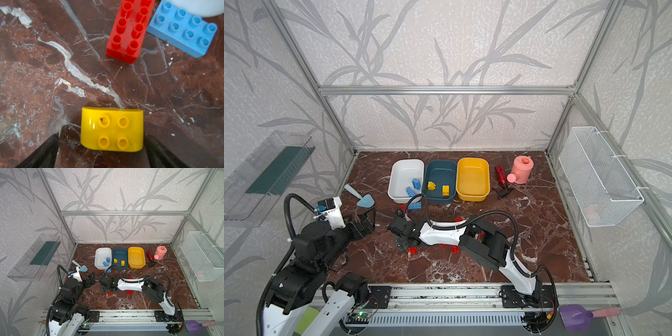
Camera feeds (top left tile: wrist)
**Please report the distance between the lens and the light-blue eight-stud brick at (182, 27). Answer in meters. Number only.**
0.11

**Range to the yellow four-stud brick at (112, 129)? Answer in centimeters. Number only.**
8

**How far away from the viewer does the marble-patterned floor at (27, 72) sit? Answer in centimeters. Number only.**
10

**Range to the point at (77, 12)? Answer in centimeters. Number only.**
11

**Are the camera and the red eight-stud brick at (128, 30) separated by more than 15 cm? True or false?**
False.

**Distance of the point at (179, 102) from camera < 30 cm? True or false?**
True.

